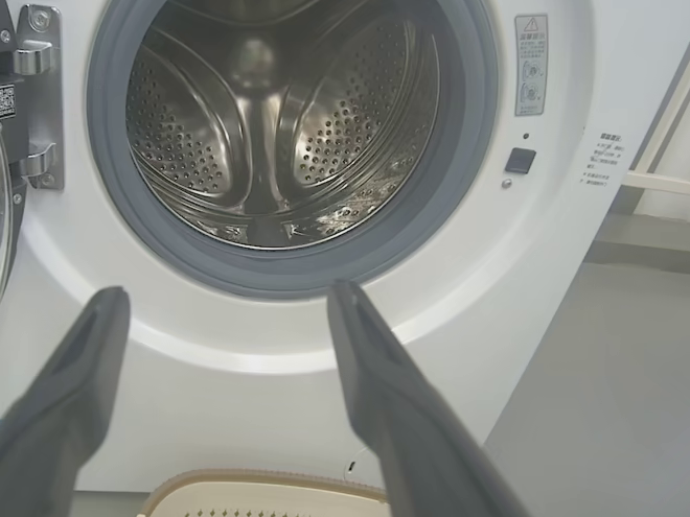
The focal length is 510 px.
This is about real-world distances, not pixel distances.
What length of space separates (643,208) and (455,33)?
4.480ft

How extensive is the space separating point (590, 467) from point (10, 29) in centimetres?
88.9

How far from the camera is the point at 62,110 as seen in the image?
33.7 cm

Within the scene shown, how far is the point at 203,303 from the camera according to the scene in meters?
0.466

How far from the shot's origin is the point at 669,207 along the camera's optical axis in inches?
60.75

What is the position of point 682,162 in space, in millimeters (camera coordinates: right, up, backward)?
(842, 248, -1458)

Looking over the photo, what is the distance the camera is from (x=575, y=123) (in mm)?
448

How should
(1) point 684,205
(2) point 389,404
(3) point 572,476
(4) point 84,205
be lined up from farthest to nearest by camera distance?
1. (1) point 684,205
2. (3) point 572,476
3. (4) point 84,205
4. (2) point 389,404

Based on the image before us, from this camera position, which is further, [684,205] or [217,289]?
[684,205]

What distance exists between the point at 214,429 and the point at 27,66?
1.270ft

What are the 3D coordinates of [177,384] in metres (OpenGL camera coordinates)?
(-0.158, -0.122, -0.485)

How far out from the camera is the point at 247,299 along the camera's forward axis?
1.575 feet

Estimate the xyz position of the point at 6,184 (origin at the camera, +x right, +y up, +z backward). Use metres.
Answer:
(-0.151, 0.032, -0.208)

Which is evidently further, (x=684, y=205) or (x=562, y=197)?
(x=684, y=205)

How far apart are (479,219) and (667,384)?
2.534 feet

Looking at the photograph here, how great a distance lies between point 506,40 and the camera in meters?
0.406

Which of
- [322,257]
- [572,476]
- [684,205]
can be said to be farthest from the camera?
[684,205]

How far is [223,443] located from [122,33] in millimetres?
412

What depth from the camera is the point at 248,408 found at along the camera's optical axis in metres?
0.525

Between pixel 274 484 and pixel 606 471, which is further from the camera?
pixel 606 471

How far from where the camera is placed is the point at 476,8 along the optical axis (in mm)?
384

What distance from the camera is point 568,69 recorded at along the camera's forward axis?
430 mm

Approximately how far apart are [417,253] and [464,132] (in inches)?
4.65
